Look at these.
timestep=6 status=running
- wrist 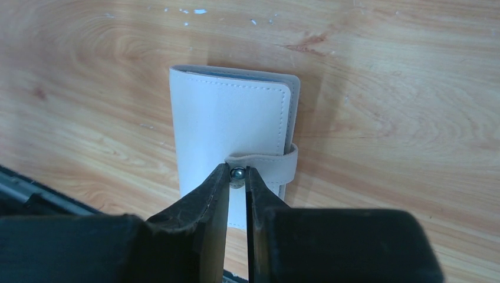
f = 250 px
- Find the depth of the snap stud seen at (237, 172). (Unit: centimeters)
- roughly 14.5 centimetres
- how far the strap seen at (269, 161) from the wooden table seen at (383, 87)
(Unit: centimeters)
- roughly 7.6 centimetres
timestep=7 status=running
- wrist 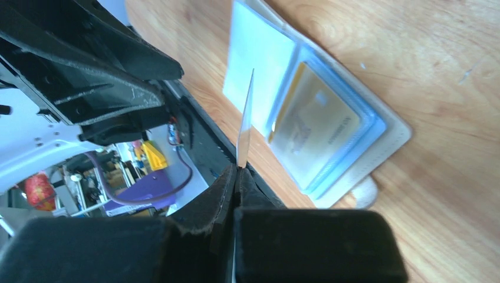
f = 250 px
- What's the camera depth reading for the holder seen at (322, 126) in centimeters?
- roughly 16.2 centimetres
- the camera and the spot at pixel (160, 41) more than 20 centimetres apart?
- yes
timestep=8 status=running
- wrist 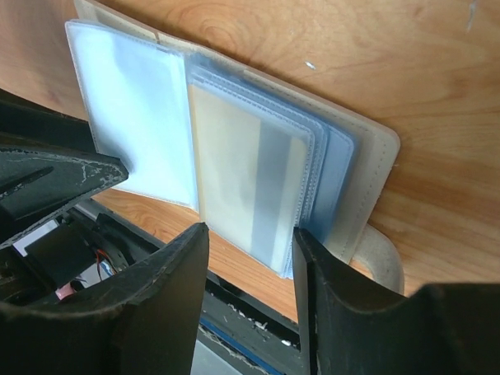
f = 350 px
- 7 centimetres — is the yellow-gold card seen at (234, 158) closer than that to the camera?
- no
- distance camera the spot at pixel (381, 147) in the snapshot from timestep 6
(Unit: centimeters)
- roughly 15.1 centimetres
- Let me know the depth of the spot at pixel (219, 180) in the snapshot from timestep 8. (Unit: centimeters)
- roughly 16.4 centimetres
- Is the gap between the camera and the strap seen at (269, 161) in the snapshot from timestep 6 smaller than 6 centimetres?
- no
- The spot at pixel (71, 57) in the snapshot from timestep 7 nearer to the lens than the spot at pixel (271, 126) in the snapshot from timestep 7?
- yes
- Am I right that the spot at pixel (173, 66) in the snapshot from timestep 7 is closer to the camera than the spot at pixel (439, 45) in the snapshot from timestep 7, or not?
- no
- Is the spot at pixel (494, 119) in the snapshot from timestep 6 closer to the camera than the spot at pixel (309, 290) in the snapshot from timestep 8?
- no
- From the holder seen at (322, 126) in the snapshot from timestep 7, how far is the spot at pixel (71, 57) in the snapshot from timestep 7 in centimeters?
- roughly 17.0 centimetres
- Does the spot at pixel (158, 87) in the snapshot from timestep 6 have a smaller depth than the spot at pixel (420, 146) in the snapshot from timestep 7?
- no
